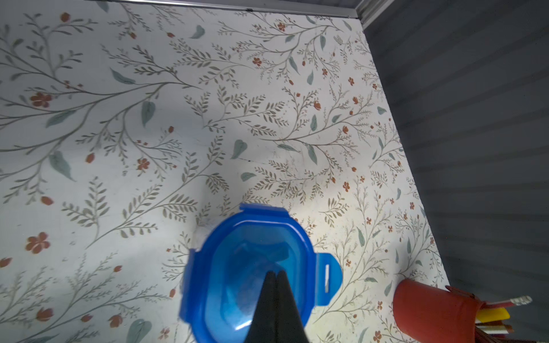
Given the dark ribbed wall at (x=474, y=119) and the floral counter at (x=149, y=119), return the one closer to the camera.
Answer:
floral counter
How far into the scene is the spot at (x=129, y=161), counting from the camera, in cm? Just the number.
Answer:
21.8
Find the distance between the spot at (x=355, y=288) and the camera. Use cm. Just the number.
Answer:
32.9
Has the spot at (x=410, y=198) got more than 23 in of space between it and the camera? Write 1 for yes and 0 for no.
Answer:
0
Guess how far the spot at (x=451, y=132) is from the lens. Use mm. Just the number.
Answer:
416
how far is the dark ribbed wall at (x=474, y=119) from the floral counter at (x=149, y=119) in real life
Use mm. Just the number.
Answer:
570
